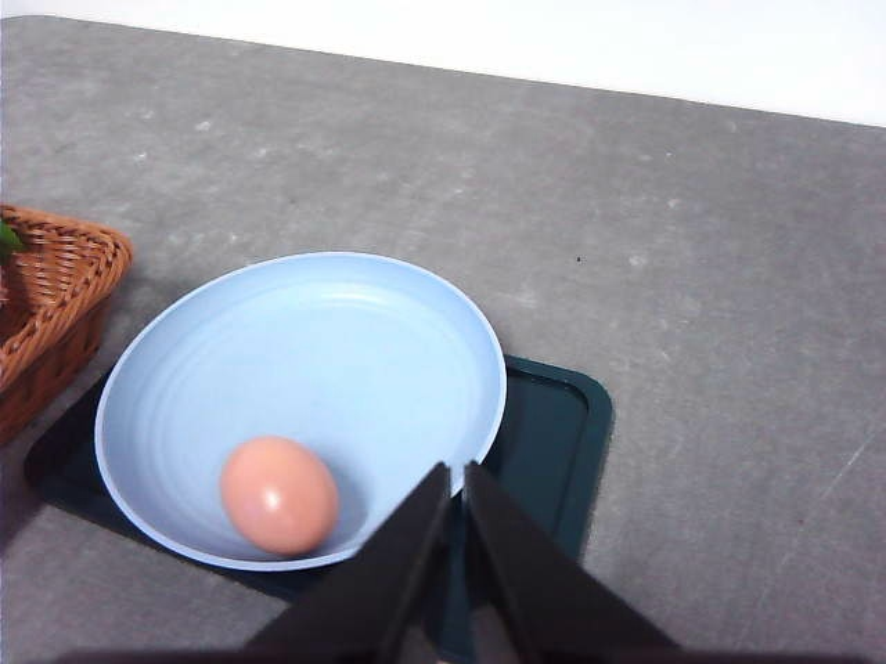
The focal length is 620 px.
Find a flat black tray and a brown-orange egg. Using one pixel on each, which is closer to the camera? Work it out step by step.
Flat black tray: at (553, 430), depth: about 32.5 cm
Brown-orange egg: at (280, 494), depth: about 25.4 cm
Compare the depths: 25.4 < 32.5
Closer to the camera: brown-orange egg
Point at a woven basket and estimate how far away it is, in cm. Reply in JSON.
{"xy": [56, 277], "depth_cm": 37.4}
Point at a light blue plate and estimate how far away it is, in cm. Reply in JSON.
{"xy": [306, 360], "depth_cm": 35.6}
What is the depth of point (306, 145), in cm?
55.6
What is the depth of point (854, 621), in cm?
25.9
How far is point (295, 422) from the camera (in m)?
0.328
